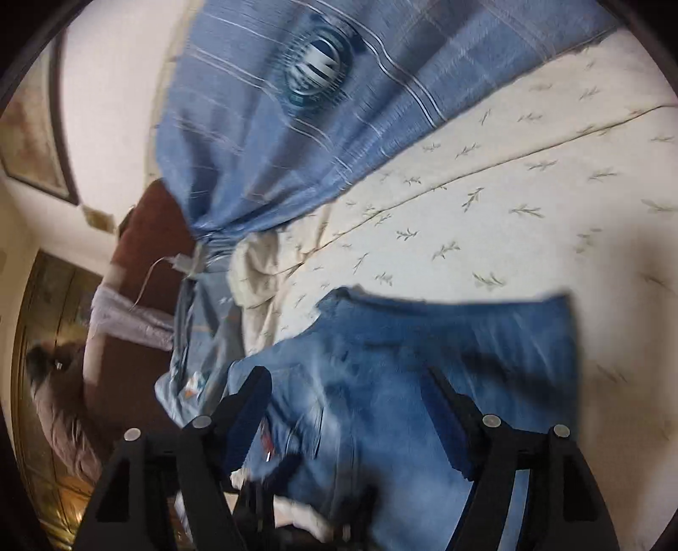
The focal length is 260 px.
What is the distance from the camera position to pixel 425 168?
0.236 meters

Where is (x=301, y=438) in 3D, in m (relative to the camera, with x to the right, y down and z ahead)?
(-0.047, 0.156, 0.257)

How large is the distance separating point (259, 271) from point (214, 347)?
173mm

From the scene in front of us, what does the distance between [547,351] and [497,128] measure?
0.192m

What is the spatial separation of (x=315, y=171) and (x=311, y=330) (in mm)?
259

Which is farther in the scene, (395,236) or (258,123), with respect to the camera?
(258,123)

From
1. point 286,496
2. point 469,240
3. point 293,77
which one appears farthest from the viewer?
point 293,77

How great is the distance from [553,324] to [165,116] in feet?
2.455

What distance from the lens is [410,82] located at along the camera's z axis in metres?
0.222

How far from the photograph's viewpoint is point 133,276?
719mm

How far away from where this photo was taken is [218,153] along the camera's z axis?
0.442 metres

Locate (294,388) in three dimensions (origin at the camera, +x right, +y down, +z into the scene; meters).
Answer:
(-0.055, 0.103, 0.279)

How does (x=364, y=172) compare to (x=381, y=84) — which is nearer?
(x=381, y=84)

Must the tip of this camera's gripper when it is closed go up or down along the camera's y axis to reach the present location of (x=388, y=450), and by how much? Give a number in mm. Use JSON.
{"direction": "down", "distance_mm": 79}

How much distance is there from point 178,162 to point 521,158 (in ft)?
2.090

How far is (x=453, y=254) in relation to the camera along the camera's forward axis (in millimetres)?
190

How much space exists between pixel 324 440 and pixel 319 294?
0.189 m

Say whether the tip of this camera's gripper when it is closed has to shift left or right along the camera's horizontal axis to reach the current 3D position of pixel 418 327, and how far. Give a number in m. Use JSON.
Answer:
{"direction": "right", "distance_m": 0.053}

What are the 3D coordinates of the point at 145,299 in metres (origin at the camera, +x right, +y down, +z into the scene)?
(-0.695, 0.006, 0.726)

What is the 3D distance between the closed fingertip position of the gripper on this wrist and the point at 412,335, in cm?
7.6

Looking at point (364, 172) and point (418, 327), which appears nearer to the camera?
point (418, 327)

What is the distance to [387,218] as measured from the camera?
0.901 ft

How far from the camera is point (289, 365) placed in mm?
290

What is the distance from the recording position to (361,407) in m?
0.197

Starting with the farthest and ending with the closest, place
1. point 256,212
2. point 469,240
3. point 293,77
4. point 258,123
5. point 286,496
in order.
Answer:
point 256,212
point 258,123
point 293,77
point 286,496
point 469,240

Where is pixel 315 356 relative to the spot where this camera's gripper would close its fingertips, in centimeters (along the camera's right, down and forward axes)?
(-3.1, 2.5, 13.7)

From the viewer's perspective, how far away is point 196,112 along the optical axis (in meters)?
0.354
